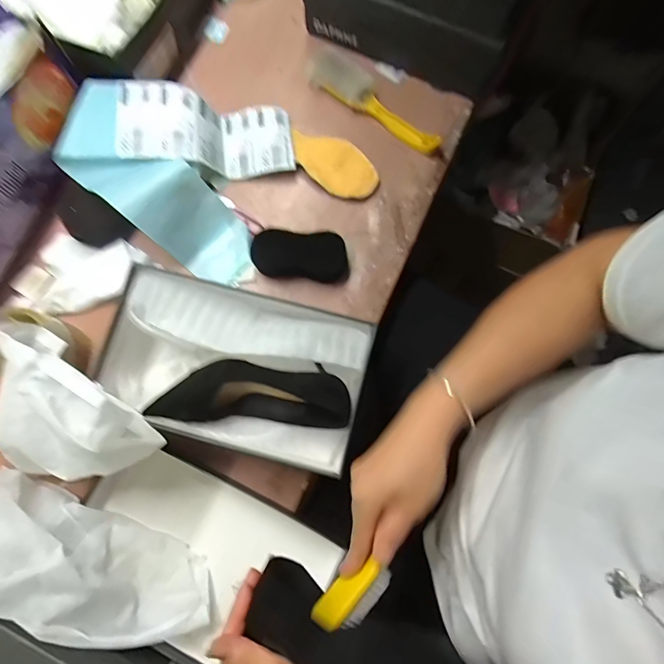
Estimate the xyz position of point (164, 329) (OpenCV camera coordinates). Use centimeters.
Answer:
(-19.3, -0.2, 44.7)

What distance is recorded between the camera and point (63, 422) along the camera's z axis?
328 millimetres

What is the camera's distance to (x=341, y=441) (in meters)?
0.480

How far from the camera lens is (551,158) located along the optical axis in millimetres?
1064

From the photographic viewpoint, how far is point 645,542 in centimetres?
19.7

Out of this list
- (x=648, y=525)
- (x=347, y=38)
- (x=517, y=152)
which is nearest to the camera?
(x=648, y=525)

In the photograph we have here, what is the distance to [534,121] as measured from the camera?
924mm

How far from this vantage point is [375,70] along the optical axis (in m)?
0.594

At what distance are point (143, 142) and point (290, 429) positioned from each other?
415 mm

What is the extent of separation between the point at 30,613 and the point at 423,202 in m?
0.658

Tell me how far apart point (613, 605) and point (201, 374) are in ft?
1.348

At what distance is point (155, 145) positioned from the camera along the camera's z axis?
0.506m

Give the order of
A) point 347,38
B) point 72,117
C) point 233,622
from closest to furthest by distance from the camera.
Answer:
1. point 233,622
2. point 72,117
3. point 347,38

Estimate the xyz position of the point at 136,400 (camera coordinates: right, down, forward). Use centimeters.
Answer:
(-24.0, 8.3, 47.5)

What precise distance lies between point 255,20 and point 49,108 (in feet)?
1.158

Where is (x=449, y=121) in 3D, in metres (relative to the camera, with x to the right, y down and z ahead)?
(0.194, -0.348, 0.640)

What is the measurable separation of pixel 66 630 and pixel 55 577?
0.061m

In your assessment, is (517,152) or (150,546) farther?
(517,152)

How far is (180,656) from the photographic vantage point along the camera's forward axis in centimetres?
42.3

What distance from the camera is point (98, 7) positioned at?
1.692 feet

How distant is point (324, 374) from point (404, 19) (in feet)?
1.632

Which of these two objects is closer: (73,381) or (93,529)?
(73,381)

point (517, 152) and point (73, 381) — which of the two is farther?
point (517, 152)
